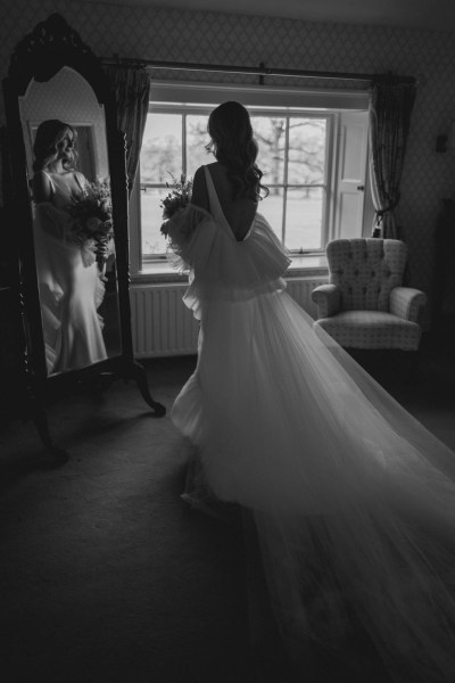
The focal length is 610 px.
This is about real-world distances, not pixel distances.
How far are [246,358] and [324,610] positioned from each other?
112 cm

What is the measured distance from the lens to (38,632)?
77.4 inches

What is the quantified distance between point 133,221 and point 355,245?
5.76 feet

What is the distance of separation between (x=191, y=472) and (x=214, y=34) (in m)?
3.30

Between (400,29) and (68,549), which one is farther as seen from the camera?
(400,29)

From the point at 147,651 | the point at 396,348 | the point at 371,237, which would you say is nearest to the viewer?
the point at 147,651

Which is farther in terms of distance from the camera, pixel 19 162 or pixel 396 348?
pixel 396 348

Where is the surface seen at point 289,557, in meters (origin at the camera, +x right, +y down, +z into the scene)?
(0.21, 0.73, 2.05)

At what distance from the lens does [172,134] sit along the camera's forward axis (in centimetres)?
475

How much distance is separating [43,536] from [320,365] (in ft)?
4.54

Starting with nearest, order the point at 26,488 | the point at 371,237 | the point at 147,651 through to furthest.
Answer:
the point at 147,651, the point at 26,488, the point at 371,237

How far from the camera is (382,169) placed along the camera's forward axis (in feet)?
16.7

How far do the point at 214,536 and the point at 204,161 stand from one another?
3.30 metres

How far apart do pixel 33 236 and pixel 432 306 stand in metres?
3.83

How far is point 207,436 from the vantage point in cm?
274

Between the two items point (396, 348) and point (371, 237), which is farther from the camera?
point (371, 237)

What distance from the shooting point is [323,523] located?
2205 millimetres

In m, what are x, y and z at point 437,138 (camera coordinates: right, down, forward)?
(1.82, -1.76, 5.27)

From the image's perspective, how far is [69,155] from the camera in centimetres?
310

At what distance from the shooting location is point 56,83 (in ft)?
9.94

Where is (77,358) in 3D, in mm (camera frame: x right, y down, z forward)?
(-840, 93, 3412)

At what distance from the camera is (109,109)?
10.6ft

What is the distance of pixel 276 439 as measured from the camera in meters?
2.48
